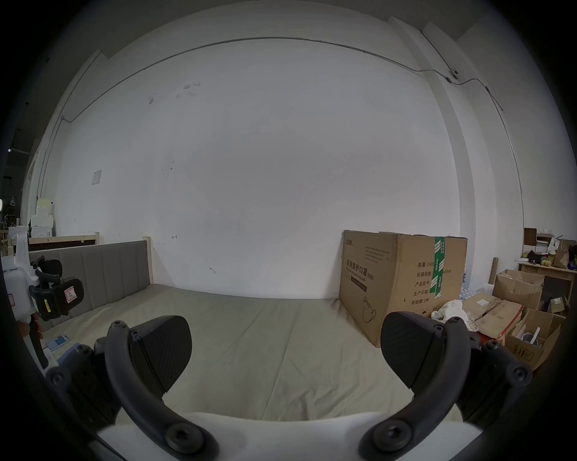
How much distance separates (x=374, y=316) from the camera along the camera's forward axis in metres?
0.649

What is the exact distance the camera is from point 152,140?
1.094 m

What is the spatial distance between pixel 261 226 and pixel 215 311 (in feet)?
2.052

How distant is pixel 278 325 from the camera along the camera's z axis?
77.7 centimetres

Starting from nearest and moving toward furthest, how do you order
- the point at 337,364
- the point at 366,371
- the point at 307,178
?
the point at 366,371 → the point at 337,364 → the point at 307,178

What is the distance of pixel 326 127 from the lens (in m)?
1.146

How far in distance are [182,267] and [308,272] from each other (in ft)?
3.141

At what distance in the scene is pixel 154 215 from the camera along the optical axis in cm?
111.4

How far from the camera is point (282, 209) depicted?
115.4 cm

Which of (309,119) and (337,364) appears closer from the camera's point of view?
(337,364)

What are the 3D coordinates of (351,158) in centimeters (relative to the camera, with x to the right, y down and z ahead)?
(47.0, -55.0, 115.6)

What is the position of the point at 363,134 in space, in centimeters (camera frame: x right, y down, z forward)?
(60.1, -77.9, 115.3)

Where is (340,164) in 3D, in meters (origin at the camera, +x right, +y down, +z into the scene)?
(0.383, -0.488, 1.155)

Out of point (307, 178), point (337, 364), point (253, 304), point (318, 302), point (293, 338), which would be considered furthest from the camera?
point (307, 178)

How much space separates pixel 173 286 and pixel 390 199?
1.850 meters

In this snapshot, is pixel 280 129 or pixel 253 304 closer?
pixel 253 304

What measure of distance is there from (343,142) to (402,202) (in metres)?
0.673

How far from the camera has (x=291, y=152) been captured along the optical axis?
45.07 inches

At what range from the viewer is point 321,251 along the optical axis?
117.0 cm

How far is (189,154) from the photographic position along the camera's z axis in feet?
3.665

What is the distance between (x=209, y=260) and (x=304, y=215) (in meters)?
0.753

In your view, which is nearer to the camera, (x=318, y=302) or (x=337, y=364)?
(x=337, y=364)

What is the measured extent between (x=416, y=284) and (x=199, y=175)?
147.1 centimetres
